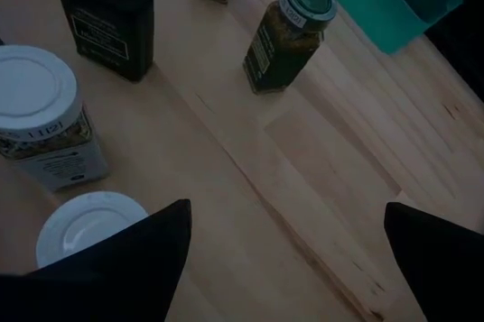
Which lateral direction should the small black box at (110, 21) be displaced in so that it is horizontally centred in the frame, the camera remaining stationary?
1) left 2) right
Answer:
2) right
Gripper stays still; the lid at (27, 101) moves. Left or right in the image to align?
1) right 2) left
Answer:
1) right
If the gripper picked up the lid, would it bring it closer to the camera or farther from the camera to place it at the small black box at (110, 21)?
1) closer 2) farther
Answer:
2) farther
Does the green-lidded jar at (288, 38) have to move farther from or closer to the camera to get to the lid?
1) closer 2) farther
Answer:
1) closer
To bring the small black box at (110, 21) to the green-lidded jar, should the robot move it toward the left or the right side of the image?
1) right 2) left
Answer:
1) right
